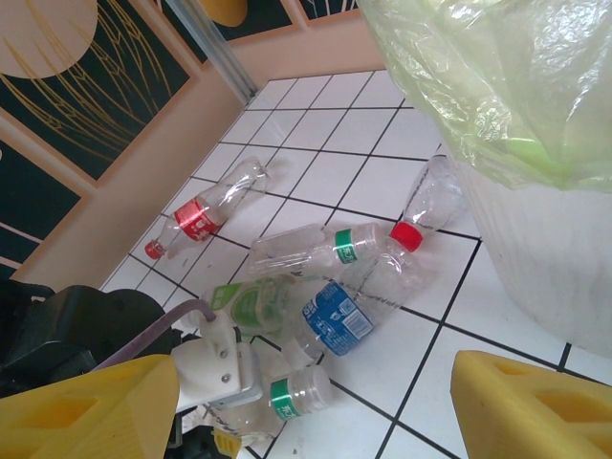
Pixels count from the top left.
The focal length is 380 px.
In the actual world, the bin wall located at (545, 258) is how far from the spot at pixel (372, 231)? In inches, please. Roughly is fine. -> 8 in
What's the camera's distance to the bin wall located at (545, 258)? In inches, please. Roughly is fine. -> 8 in
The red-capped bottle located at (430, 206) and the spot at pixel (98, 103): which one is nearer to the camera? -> the red-capped bottle located at (430, 206)
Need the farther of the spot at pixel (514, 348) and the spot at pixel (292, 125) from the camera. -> the spot at pixel (292, 125)
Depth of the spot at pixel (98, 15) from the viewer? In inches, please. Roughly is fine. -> 27 in
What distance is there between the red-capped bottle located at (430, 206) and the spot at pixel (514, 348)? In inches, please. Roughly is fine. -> 7 in
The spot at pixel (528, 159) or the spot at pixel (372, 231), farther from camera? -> the spot at pixel (372, 231)
